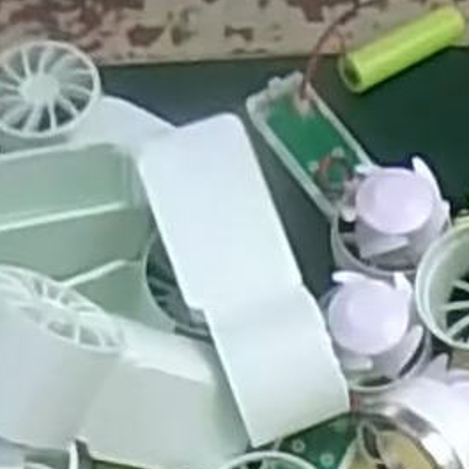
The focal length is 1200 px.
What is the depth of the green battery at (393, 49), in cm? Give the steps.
Opposite edges: (341, 78), (465, 19)
Physical size ≈ 5.0 cm
Apparent size = sqrt((465 - 341)^2 + (78 - 19)^2) = 137 px
Distance from the camera = focal length * physical size / apparent size = 1200 * 5.0 / 137 = 43.8 cm
